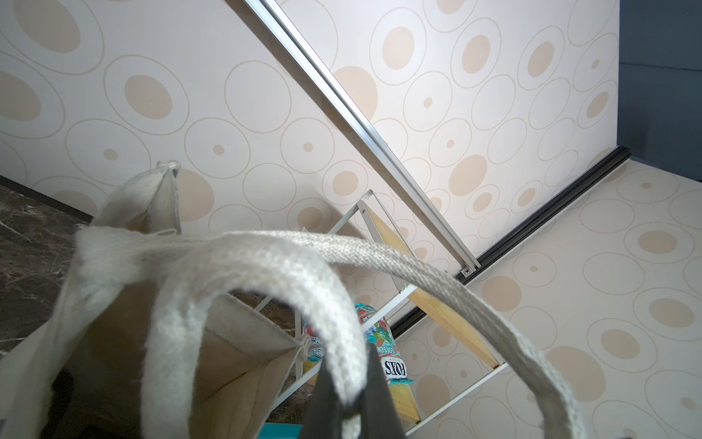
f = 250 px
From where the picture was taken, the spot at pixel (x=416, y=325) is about 87 centimetres away.
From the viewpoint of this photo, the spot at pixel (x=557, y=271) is 68 centimetres away.
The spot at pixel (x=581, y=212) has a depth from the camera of 71 centimetres.
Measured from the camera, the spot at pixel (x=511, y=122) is 56 centimetres away.
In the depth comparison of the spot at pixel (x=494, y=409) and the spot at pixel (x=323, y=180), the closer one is the spot at pixel (x=323, y=180).
